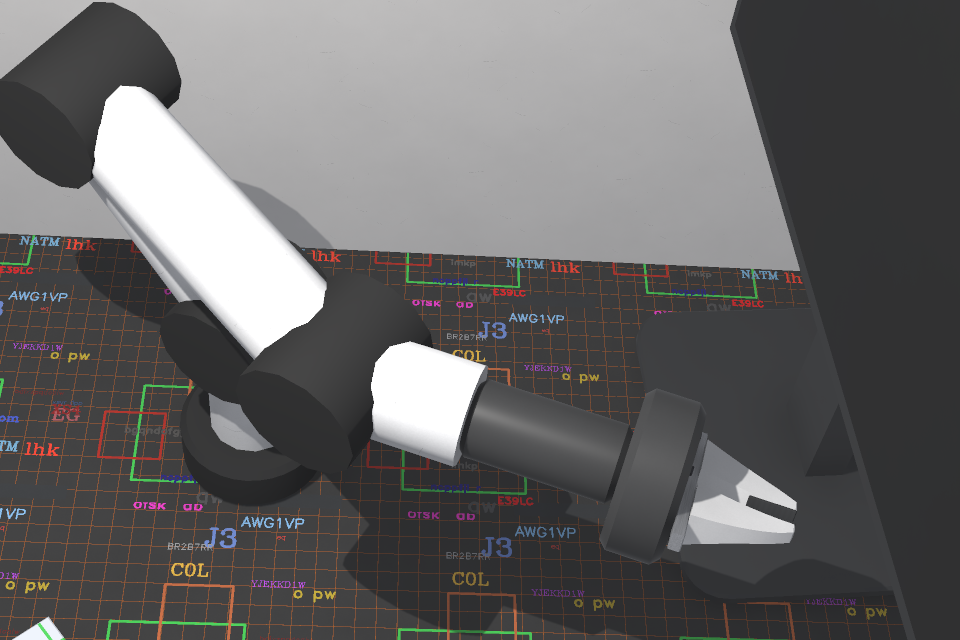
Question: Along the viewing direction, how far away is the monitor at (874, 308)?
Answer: 856 mm

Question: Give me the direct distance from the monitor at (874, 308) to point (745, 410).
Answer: 195 mm

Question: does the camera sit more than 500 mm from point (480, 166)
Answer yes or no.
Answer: Yes

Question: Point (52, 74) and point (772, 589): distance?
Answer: 512 mm

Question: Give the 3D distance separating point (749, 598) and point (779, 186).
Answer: 263 mm

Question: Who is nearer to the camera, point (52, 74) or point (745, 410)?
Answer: Point (52, 74)

